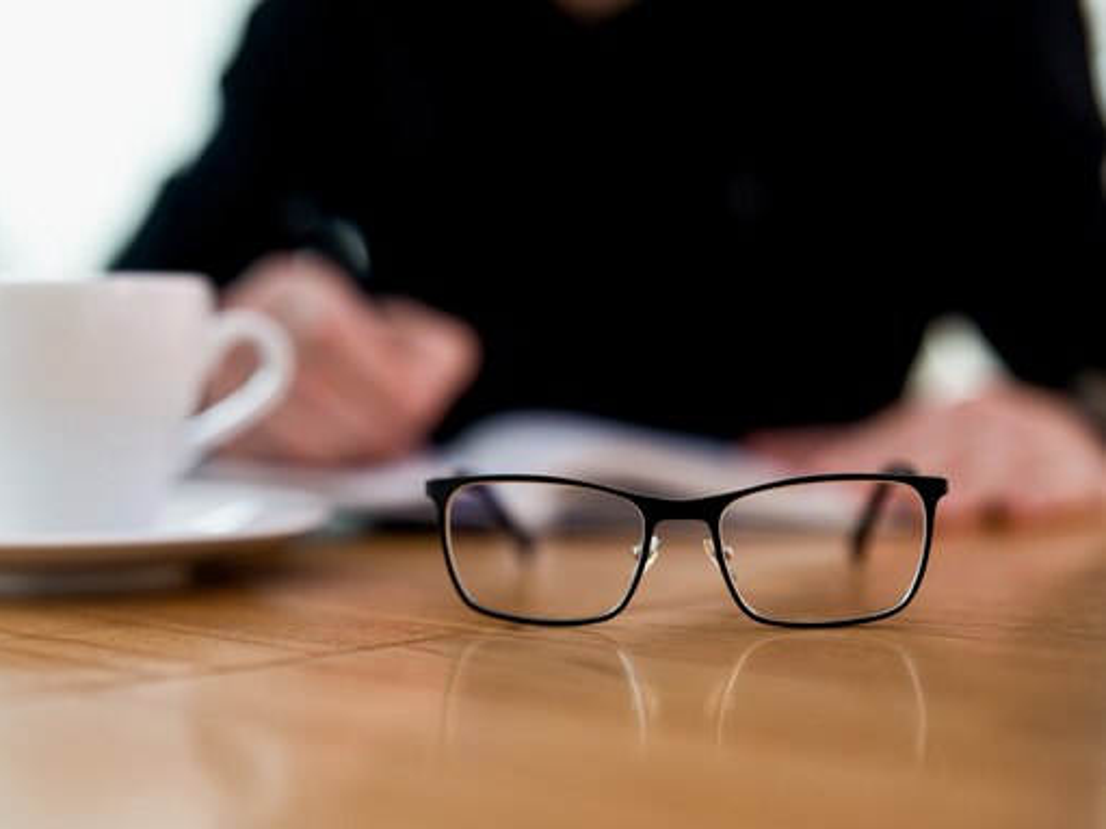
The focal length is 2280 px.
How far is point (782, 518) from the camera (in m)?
0.719
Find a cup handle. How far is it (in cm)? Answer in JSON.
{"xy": [249, 390], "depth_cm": 73.2}
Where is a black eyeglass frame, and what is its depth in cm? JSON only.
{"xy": [702, 516], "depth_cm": 55.9}
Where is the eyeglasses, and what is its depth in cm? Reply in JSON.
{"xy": [745, 542], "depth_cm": 70.5}
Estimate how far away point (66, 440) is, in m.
0.628
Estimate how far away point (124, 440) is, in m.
0.634
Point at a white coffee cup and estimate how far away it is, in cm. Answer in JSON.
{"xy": [87, 390], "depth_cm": 62.4}
